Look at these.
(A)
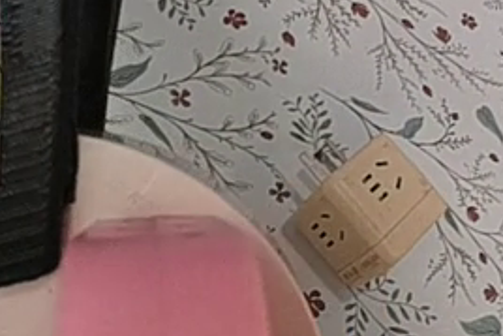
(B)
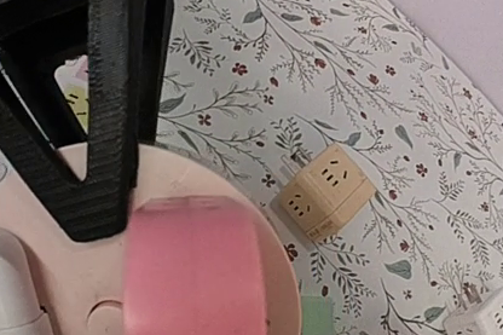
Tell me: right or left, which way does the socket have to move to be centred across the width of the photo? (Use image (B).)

Left

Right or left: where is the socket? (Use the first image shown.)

Right

